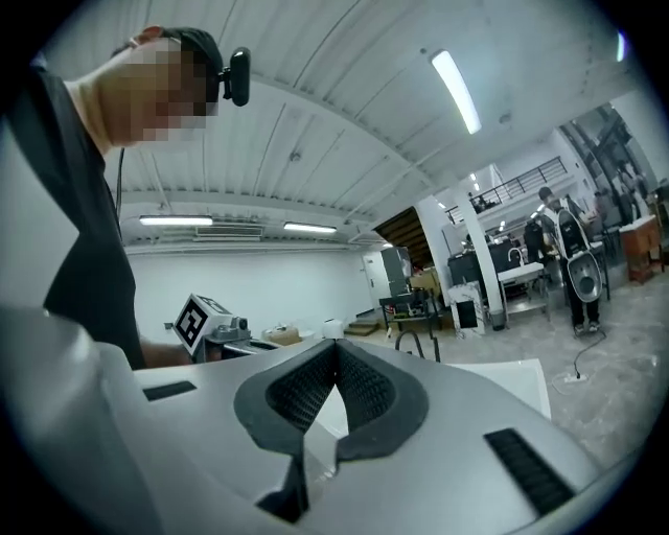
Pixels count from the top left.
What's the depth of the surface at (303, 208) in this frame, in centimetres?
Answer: 280.3
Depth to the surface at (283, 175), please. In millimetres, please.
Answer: 2047
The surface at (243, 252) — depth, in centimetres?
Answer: 350.7
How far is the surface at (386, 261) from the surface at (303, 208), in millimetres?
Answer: 2442
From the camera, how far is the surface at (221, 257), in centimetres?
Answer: 327.6
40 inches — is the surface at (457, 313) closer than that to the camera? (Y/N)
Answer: N
